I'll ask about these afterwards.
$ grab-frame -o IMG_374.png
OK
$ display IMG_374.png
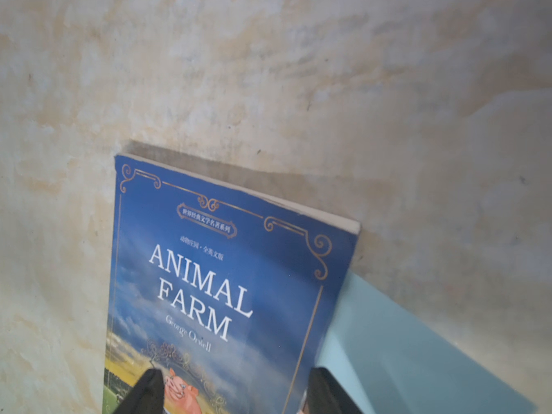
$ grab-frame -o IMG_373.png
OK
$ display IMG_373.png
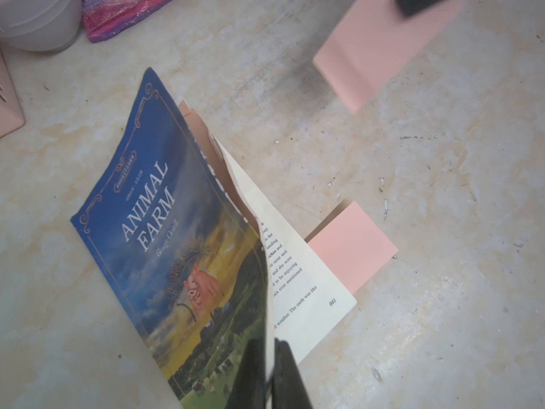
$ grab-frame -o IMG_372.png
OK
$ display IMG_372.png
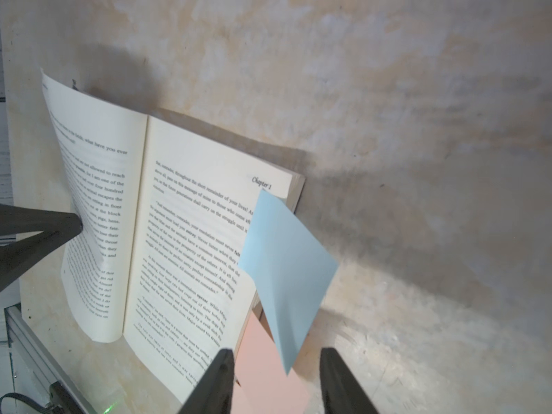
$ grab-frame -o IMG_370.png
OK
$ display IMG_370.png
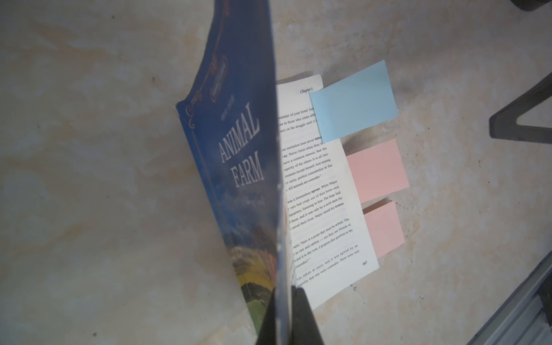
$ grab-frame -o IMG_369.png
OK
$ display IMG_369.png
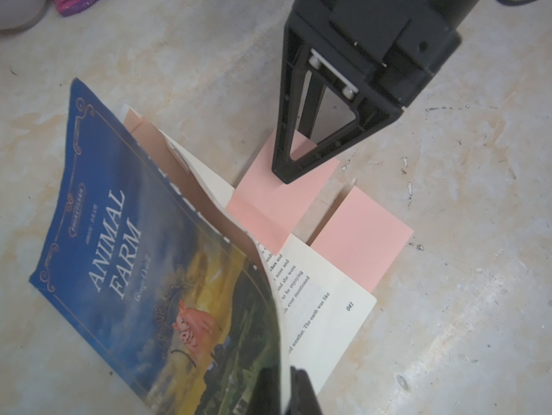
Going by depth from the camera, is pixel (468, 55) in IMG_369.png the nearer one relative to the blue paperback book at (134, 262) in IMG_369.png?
nope
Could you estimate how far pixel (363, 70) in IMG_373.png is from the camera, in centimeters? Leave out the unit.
15.6
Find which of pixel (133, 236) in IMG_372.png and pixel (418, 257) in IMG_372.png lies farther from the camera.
pixel (133, 236) in IMG_372.png
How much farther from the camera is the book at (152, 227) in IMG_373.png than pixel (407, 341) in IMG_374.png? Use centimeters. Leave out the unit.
2.9
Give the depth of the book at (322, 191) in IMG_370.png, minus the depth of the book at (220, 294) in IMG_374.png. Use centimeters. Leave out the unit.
6.2
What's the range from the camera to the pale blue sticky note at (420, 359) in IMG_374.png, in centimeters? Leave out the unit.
12.3
